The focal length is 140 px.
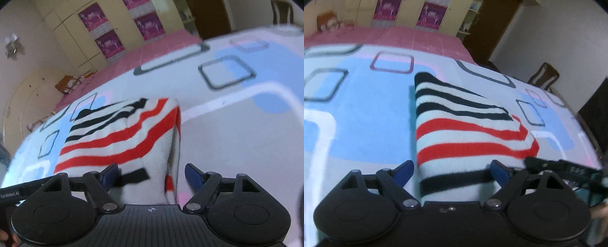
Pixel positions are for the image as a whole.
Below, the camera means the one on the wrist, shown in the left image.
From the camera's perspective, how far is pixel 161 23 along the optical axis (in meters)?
1.94

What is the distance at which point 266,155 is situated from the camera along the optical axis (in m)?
0.12

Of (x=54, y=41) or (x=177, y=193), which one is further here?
(x=54, y=41)

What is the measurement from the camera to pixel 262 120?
152mm

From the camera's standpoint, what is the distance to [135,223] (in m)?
0.04

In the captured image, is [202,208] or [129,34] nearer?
[202,208]

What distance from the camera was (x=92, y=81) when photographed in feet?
5.68

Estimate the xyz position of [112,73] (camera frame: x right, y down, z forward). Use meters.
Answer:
(-0.434, -0.562, 1.471)

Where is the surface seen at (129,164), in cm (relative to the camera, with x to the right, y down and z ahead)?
(-2.5, 4.5, 15.1)

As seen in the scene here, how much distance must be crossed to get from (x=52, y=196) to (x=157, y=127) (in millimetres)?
142

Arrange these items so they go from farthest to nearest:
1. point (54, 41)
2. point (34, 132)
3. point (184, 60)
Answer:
point (54, 41), point (34, 132), point (184, 60)

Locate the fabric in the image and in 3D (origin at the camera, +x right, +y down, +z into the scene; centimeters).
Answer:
(118, 137), at (-4.8, 1.9, 19.5)

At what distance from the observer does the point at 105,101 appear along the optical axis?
0.38 metres

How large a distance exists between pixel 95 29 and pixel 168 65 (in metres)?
2.31

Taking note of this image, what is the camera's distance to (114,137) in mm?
197

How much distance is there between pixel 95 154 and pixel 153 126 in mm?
91

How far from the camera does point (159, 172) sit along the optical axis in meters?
0.12

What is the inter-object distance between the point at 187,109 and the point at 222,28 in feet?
10.72
